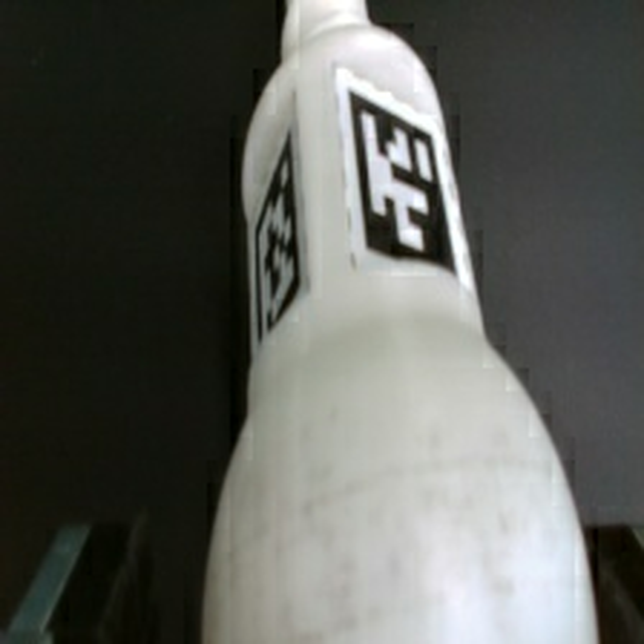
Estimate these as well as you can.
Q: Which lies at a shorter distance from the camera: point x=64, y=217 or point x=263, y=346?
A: point x=263, y=346
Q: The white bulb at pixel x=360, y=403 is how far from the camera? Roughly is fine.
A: 2 inches
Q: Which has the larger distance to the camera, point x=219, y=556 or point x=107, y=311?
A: point x=107, y=311
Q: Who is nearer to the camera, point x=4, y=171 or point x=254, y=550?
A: point x=254, y=550
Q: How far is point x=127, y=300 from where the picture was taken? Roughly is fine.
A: 5 inches
